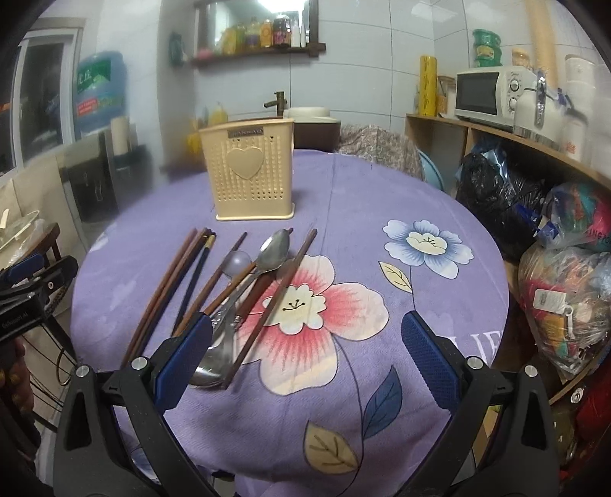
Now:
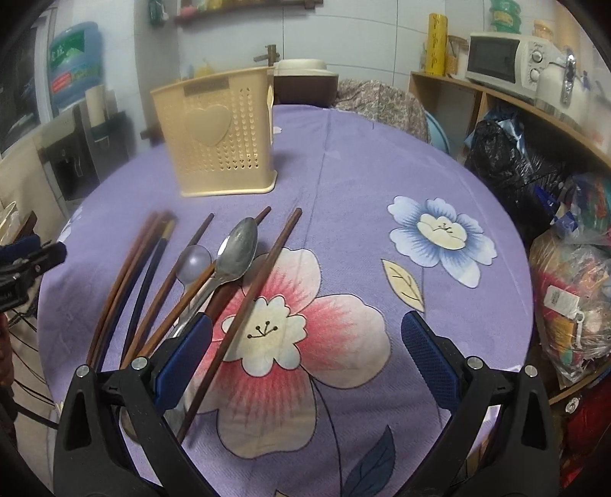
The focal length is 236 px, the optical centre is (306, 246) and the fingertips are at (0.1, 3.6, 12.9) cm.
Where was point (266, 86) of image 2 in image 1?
[290, 135]
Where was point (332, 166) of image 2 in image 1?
[339, 200]
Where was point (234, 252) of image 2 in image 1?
[274, 249]
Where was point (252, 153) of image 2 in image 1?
[278, 187]
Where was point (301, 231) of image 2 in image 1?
[317, 244]
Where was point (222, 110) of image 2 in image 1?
[257, 151]
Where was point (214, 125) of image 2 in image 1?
[250, 163]
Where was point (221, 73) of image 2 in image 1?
[258, 123]
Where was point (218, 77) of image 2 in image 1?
[255, 125]
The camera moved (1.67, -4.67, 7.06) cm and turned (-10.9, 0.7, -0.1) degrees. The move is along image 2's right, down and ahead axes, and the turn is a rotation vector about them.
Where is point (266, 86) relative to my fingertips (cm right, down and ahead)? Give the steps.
Same point in image 1: (290, 135)
Lens distortion: too large to triangulate
Depth ≈ 19.9 cm
Right of the camera ≈ -4.1 cm
Down from the camera ≈ -16.4 cm
From the fingertips = (right, down, depth) - fingertips = (-4.1, -16.4, 19.9) - (0.1, 3.6, 12.9) = (-4.2, -20.0, 7.0) cm
Between the fingers? no
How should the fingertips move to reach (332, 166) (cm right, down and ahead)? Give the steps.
Same point in image 1: (339, 200)
Lens distortion: too large to triangulate
Depth ≈ 34.0 cm
Right of the camera ≈ 4.0 cm
Down from the camera ≈ -12.1 cm
From the fingertips = (right, down, depth) - fingertips = (4.0, -12.1, 34.0) - (0.1, 3.6, 12.9) = (3.9, -15.7, 21.1) cm
Between the fingers? no
